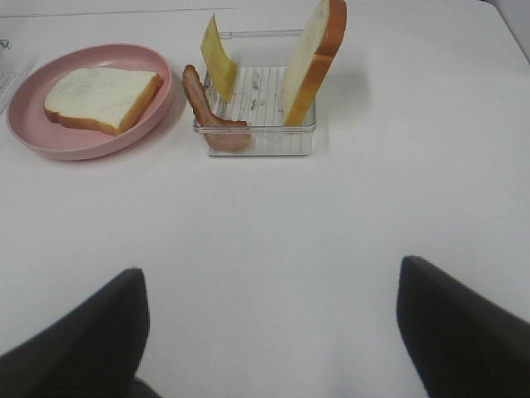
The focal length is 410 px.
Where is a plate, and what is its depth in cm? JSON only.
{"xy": [55, 141], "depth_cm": 51.0}
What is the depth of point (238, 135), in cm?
45.0
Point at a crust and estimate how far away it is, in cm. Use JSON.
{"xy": [325, 54], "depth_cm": 41.5}
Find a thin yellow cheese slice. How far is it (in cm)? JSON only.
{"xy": [221, 66], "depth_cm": 53.7}
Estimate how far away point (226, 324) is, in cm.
35.4
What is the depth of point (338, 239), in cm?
39.9
